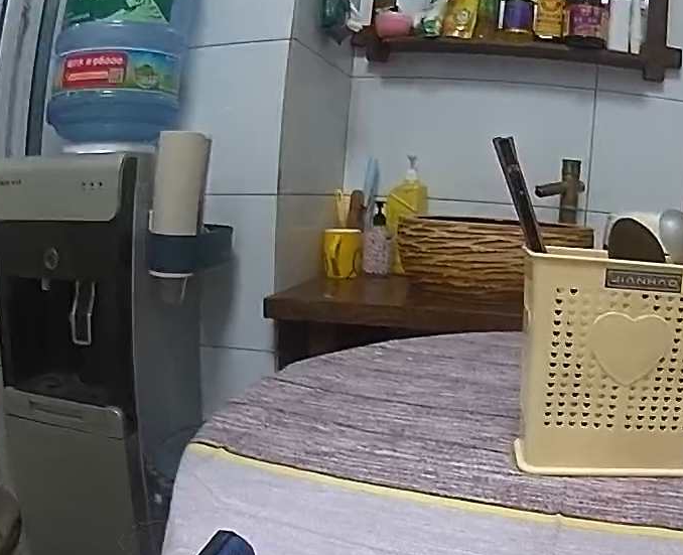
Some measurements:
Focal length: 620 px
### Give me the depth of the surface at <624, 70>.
130.8 cm

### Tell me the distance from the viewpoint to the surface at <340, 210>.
147.9 cm

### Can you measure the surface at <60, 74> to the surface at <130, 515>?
77.2 cm

